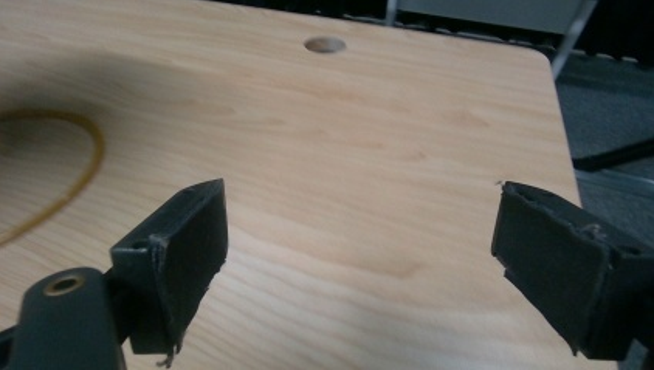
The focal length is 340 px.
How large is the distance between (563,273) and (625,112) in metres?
1.813

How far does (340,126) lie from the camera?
11.20 inches

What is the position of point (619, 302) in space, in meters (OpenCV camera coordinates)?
(0.055, 0.022, 0.063)

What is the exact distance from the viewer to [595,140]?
4.121ft

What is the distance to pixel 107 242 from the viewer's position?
0.199m

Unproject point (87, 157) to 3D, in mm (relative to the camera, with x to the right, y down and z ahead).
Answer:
(-181, -21, 252)

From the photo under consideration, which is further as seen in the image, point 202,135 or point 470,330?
point 202,135

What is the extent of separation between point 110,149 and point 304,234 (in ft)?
0.569

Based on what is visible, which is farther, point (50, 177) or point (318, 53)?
point (318, 53)

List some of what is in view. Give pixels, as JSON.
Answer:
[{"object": "brass-coloured base ring", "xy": [72, 180]}]

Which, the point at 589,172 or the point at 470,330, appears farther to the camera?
the point at 589,172

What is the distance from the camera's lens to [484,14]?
1.469 meters

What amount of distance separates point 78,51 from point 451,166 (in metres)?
0.422

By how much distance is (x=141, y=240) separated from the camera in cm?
6.4

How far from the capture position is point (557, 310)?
0.073 meters

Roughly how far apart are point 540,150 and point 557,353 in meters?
0.163

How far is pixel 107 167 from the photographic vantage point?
0.803 ft

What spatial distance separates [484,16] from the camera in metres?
1.472
